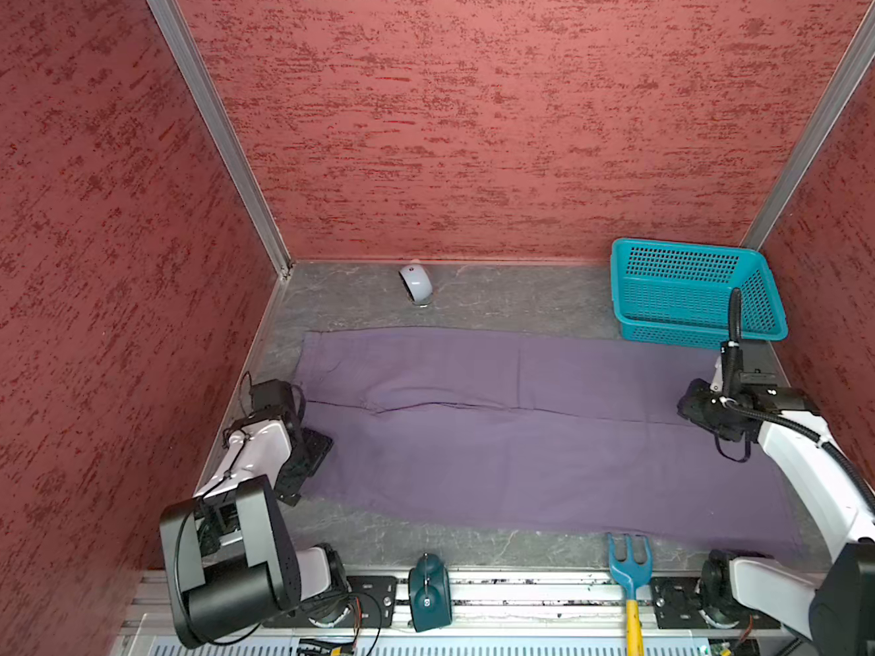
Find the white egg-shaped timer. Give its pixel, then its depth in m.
(415, 277), 1.089 m
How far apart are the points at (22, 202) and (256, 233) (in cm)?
59.0
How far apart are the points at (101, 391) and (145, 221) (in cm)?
27.5
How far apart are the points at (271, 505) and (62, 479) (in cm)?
39.9
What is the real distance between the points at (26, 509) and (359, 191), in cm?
77.6
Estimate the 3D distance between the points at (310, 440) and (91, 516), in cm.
30.2
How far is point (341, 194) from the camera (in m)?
1.11
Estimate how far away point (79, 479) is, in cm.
65.6
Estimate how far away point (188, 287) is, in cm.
88.7
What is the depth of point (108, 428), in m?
0.70
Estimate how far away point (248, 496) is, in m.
0.45
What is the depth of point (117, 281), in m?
0.72
